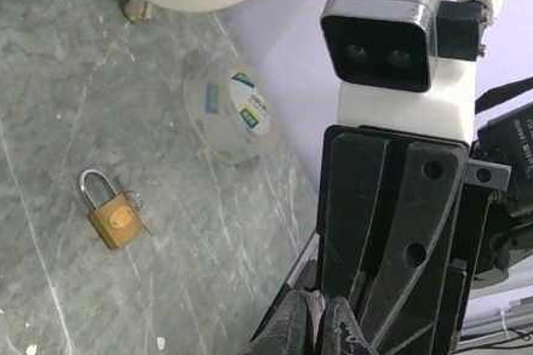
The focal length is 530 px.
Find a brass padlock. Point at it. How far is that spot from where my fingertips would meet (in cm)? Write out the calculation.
Where the fingertips would meet: pixel (321, 303), depth ≈ 14.9 cm
Brass padlock: pixel (114, 217), depth ≈ 37.9 cm
Ahead = object depth - fingertip depth = 37.9 - 14.9 = 23.0 cm
Right of the fingertips ≈ -16.0 cm
Down from the fingertips ≈ -3.5 cm
Straight-line distance = √(ahead² + right² + down²) = √(23.0² + (-16.0)² + (-3.5)²) = 28.2 cm
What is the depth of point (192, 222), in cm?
48.3
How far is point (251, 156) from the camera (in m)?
0.585
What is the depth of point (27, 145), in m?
0.343
